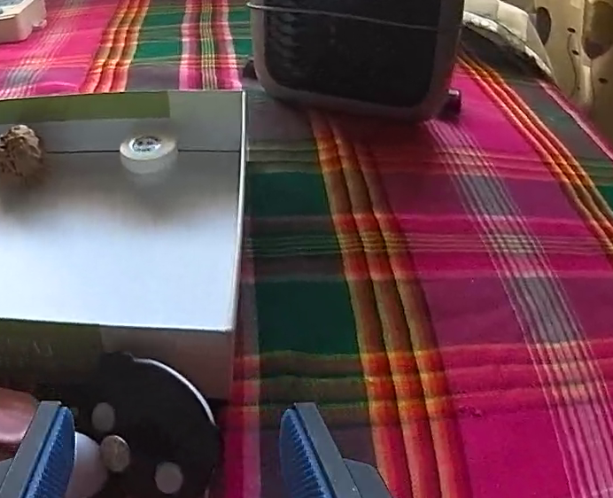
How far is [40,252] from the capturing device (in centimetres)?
21.2

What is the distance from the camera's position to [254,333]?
19.4 centimetres

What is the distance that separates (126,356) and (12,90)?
27.8 cm

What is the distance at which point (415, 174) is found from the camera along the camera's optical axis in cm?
28.2

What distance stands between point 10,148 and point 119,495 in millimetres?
171

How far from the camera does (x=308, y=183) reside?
0.871ft

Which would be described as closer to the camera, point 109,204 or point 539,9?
point 109,204

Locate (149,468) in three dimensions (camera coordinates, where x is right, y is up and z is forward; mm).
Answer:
(-42, -61, 138)

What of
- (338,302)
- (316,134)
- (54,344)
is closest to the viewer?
(54,344)

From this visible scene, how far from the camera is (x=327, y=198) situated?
257 millimetres

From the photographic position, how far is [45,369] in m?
0.156

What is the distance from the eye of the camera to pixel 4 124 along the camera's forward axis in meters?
0.251

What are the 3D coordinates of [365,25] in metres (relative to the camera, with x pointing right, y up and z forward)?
(0.036, 0.117, 0.273)

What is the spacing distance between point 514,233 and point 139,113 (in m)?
0.192

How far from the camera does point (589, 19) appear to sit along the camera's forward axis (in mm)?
387

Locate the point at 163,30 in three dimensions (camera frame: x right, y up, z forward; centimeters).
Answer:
(-11.2, 18.6, 42.4)

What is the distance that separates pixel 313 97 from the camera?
307 millimetres

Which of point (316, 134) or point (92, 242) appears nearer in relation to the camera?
point (92, 242)

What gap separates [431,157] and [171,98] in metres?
0.143

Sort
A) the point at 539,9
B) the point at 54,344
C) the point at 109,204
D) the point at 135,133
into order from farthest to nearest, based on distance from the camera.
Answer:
the point at 539,9, the point at 135,133, the point at 109,204, the point at 54,344

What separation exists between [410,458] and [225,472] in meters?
0.059

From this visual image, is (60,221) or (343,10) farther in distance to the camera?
(343,10)

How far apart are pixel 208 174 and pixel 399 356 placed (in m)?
0.128
